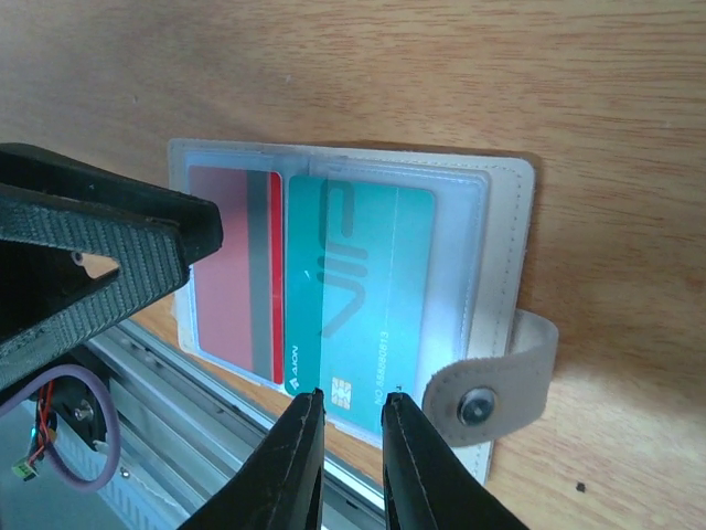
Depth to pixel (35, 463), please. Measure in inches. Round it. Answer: 12
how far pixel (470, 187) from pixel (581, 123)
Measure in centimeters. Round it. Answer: 3
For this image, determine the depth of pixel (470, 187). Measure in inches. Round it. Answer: 5
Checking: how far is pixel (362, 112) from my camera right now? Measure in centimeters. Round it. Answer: 14
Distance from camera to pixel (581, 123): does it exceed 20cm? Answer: no
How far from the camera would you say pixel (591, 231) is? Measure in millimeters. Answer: 108
